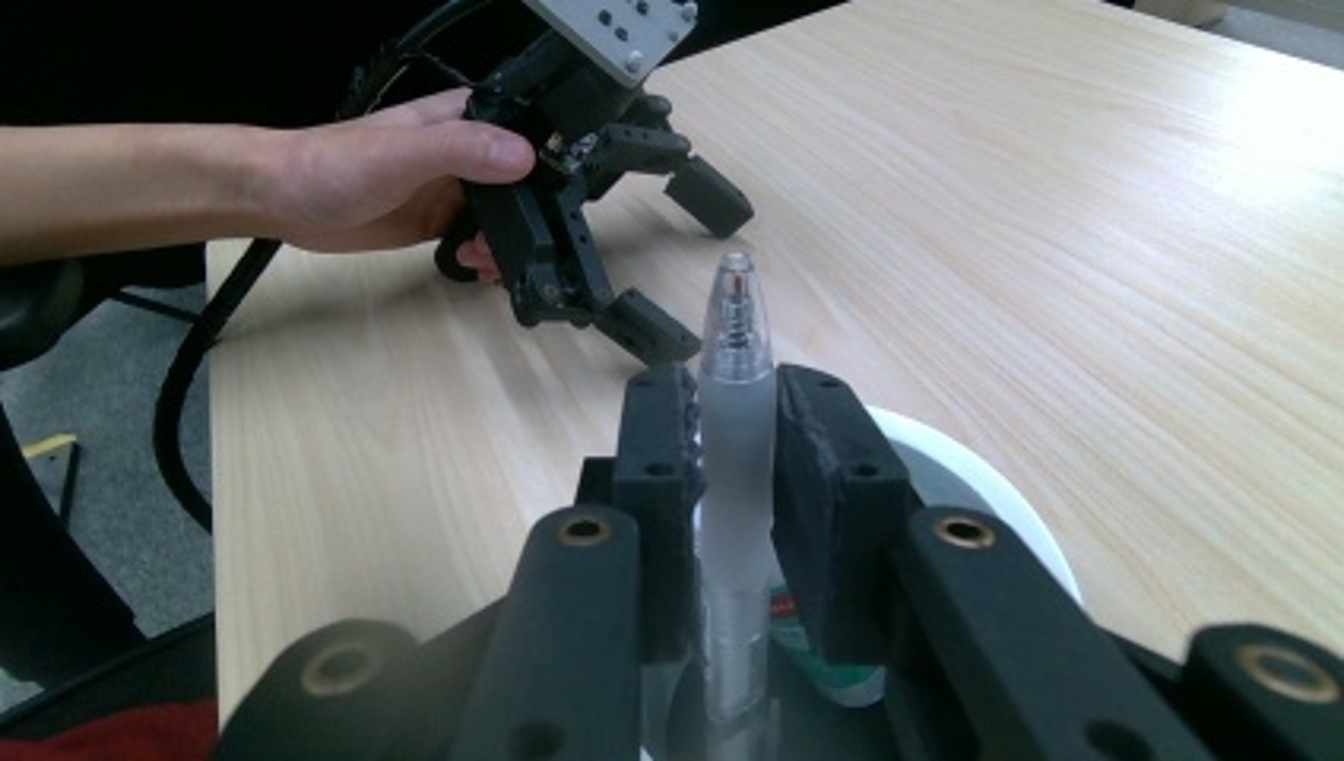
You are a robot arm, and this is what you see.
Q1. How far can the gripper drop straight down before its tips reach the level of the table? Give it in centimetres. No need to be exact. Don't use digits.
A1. Twelve centimetres

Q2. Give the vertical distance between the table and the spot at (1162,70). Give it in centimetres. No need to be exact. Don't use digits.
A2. Zero centimetres

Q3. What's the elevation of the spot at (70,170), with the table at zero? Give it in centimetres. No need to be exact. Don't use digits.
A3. Ten centimetres

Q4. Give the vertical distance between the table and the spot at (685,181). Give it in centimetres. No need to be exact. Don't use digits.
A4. Three centimetres

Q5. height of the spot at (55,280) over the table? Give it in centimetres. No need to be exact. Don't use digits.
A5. Six centimetres

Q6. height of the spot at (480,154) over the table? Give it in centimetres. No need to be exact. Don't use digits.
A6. Ten centimetres

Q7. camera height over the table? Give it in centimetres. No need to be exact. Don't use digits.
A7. Twenty-one centimetres

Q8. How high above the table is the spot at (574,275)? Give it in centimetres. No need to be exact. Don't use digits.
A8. Five centimetres

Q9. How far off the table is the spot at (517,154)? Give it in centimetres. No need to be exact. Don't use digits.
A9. Nine centimetres

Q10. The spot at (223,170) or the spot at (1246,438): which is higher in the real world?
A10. The spot at (223,170)

